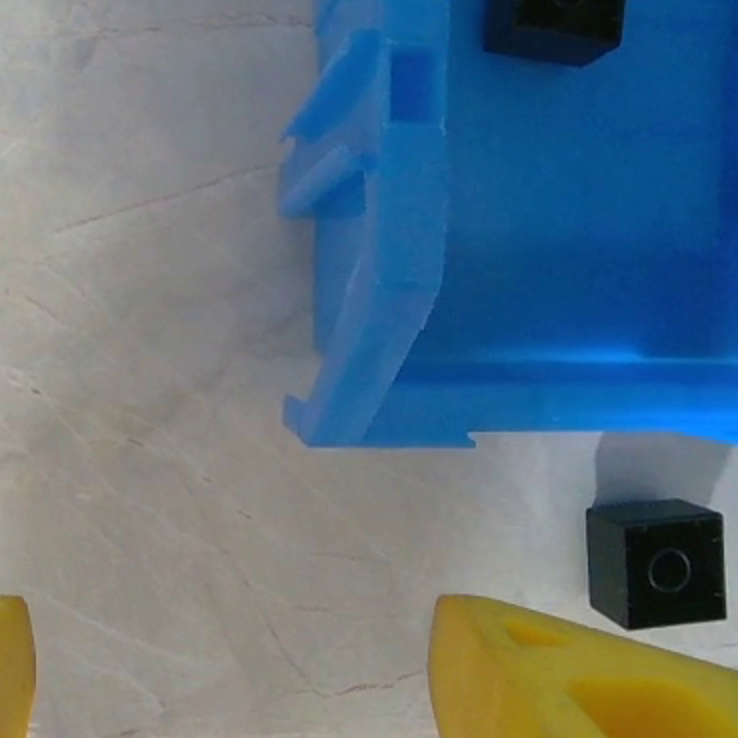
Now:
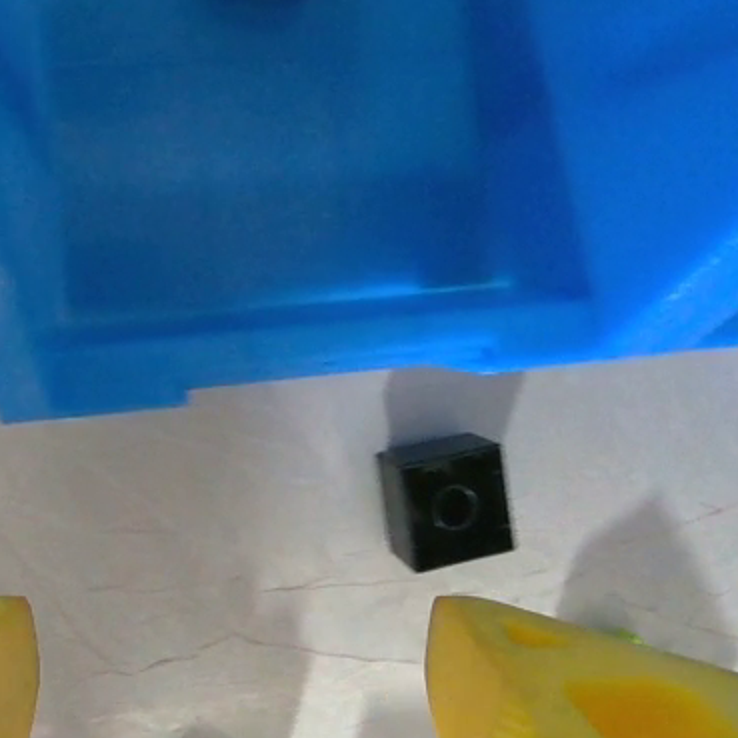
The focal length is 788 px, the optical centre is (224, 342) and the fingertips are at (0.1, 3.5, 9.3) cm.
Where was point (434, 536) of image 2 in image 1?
[645, 596]
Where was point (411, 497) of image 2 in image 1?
[629, 555]
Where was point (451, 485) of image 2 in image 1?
[668, 547]
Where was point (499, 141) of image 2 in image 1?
out of view
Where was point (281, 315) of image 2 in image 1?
[548, 370]
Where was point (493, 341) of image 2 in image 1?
out of view
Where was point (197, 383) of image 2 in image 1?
[475, 426]
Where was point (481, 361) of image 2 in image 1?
out of view
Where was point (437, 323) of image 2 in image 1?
[694, 392]
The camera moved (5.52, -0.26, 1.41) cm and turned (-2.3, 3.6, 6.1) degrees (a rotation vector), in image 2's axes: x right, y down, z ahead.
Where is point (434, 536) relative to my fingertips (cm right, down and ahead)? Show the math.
In image 1: (645, 596)
Lens distortion: small
Without the rotation = (645, 596) rotated by (2.3, -3.6, -6.1) degrees = (601, 513)
Disparity in x = 601 - 434 = 167 px
Pixels from centre = 601 - 224 = 377 px
Depth = (focal length · move right - pixels from centre · move ahead) / disparity = (788 · 5.52 - 377 · 1.41) / 167 = (4349.76 - 531.57) / 167 = 3818.19 / 167 = 22.9 cm
Right of the camera = (x - centre x) · depth / focal length = (434 - 224) · 22.9 / 788 = 6.1 cm
Down from the camera = (y - centre y) · depth / focal length = (536 - 342) · 22.9 / 788 = 5.6 cm
Offset = (right, down, depth) - fingertips = (6.1, 5.6, 22.9) - (0.1, 3.5, 9.3) = (6.0, 2.1, 13.6) cm
If I closed now, would that point be between the fingertips? no
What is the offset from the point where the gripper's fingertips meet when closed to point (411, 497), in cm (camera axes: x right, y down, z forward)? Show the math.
In image 1: (629, 555)
Lens distortion: small
Without the rotation = (629, 555) rotated by (2.3, -3.6, -6.1) degrees = (583, 476)
Disparity in x = 583 - 411 = 172 px
Pixels from centre = 583 - 224 = 359 px
Depth = (focal length · move right - pixels from centre · move ahead) / disparity = (788 · 5.52 - 359 · 1.41) / 172 = (4349.76 - 506.19) / 172 = 3843.57 / 172 = 22.3 cm
Right of the camera = (x - centre x) · depth / focal length = (411 - 224) · 22.3 / 788 = 5.3 cm
Down from the camera = (y - centre y) · depth / focal length = (497 - 342) · 22.3 / 788 = 4.4 cm
Offset = (right, down, depth) - fingertips = (5.3, 4.4, 22.3) - (0.1, 3.5, 9.3) = (5.2, 0.9, 13.0) cm
If I closed now, would that point be between the fingertips? no
